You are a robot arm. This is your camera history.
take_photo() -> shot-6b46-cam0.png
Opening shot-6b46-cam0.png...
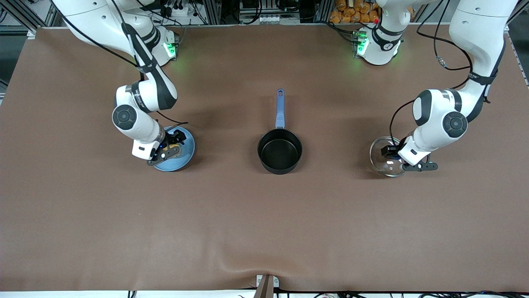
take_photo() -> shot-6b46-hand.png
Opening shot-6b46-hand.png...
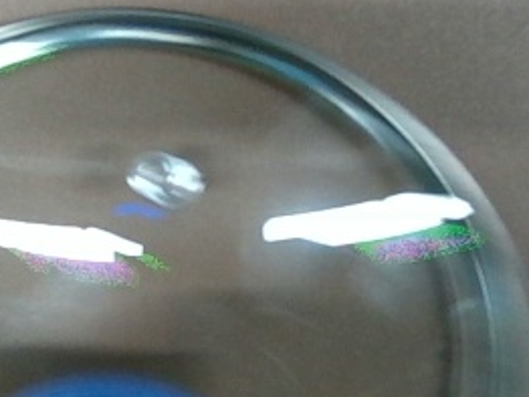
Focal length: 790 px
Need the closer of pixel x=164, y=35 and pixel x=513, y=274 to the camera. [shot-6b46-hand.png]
Pixel x=164, y=35

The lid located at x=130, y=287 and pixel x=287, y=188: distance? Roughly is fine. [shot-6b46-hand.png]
4 centimeters

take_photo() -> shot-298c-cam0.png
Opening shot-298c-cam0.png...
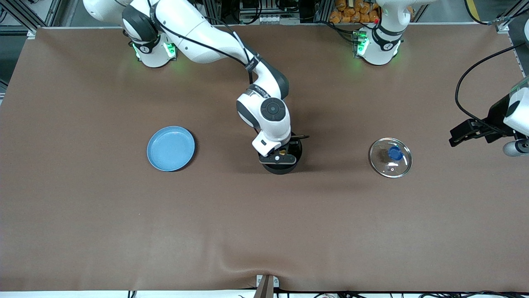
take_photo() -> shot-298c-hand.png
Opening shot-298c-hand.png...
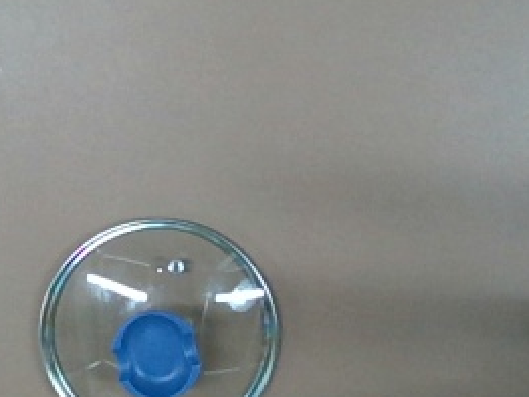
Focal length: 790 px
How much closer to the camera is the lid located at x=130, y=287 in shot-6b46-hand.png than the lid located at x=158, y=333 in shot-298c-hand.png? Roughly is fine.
35 centimeters

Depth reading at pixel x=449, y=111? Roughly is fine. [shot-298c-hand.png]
58 centimeters

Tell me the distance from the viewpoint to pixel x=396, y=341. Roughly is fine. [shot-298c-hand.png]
59 centimeters

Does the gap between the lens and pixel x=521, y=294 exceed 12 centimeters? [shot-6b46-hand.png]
Yes

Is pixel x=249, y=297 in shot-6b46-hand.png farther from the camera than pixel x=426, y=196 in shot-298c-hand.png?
No

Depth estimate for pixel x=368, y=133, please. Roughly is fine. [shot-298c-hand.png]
57 centimeters

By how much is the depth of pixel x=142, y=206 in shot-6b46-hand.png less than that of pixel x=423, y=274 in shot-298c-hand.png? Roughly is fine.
42 centimeters

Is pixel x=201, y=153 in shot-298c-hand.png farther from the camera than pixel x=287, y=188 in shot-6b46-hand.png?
Yes

